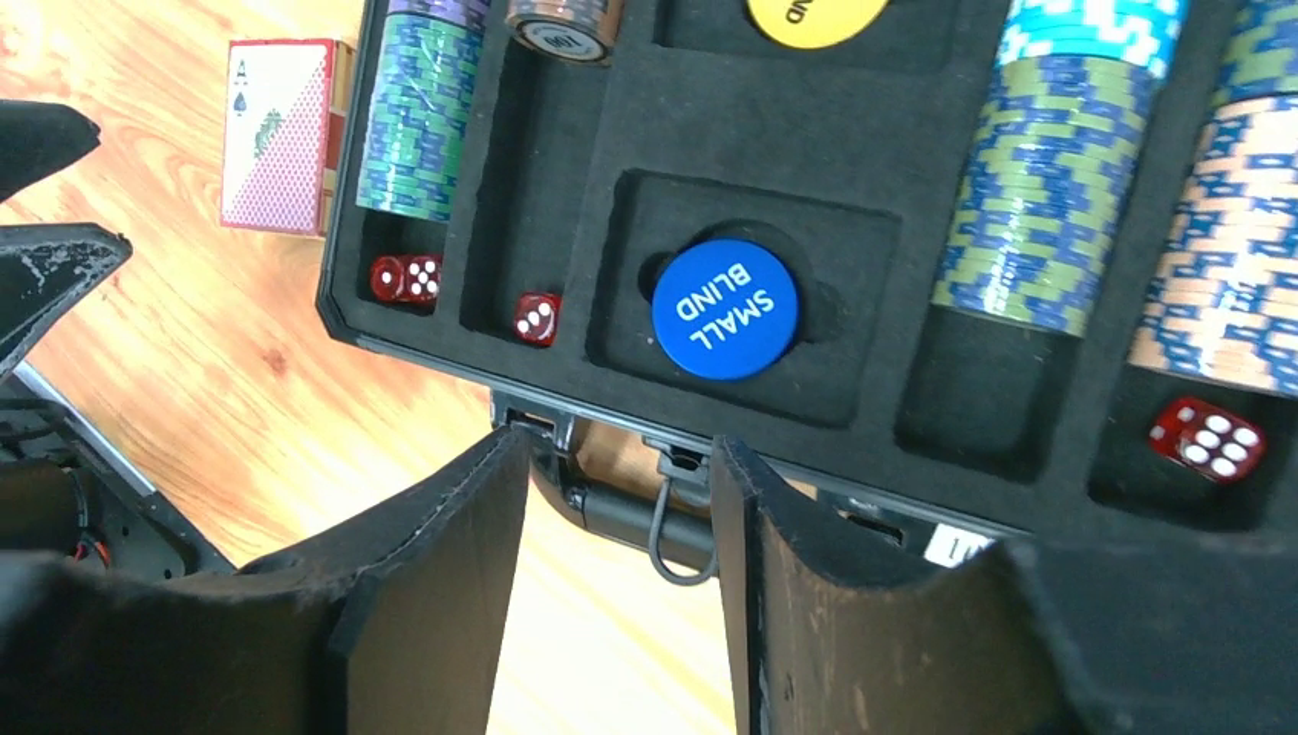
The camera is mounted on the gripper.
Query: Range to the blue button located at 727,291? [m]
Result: Approx. 0.221 meters
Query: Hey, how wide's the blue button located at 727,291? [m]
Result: Approx. 0.049 meters
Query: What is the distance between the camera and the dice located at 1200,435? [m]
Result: Approx. 0.173 meters
